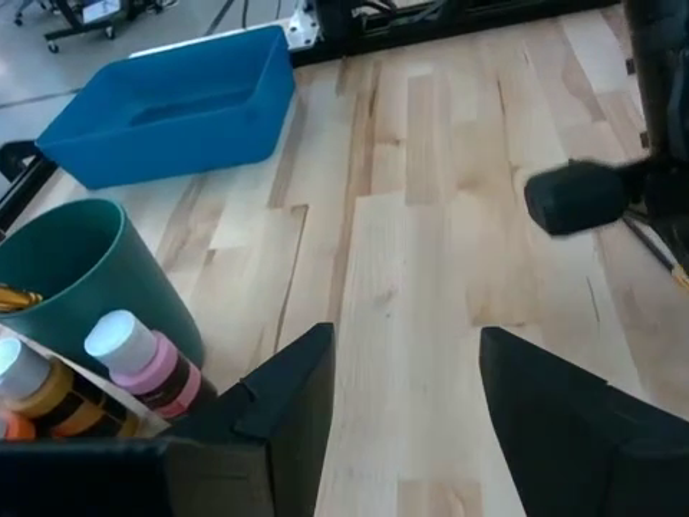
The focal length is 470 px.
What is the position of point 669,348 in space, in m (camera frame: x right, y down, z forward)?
(0.184, 0.051, 0.252)

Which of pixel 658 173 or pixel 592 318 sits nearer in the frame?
pixel 658 173

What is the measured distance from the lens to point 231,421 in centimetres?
6.3

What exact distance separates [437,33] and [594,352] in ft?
1.47

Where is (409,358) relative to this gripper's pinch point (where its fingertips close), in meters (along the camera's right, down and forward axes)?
(0.026, 0.043, 0.183)

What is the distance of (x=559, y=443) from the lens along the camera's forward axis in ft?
0.23

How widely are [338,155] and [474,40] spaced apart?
23.7 centimetres

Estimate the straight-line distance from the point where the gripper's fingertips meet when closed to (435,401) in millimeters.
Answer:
176

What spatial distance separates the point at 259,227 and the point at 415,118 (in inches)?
7.60

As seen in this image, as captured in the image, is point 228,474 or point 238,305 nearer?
point 228,474

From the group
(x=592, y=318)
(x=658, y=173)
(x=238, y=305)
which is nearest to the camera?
(x=658, y=173)

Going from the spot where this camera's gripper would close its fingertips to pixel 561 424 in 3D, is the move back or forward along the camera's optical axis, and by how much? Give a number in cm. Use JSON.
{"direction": "back", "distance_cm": 4.0}

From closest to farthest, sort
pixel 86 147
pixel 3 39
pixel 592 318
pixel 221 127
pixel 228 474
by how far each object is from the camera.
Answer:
pixel 228 474, pixel 592 318, pixel 221 127, pixel 86 147, pixel 3 39

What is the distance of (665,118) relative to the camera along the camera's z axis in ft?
0.71

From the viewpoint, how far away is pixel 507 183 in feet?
1.22

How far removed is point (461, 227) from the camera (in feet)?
1.16

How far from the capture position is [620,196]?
21.9 centimetres

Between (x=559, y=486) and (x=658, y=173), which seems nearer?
(x=559, y=486)

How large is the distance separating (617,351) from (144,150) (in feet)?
1.51

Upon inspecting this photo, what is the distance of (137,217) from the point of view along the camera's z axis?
47.9 cm

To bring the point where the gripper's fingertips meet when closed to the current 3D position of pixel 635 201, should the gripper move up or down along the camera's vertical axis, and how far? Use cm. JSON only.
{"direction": "up", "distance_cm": 5.0}

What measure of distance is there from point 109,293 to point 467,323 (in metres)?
0.21

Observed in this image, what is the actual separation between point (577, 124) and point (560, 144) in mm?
32

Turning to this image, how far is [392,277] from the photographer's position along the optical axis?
340 millimetres

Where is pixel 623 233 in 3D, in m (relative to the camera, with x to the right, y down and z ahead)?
(0.192, -0.017, 0.310)

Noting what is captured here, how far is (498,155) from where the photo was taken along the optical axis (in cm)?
39.8

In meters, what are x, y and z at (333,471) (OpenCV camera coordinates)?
(-0.006, 0.119, 0.258)
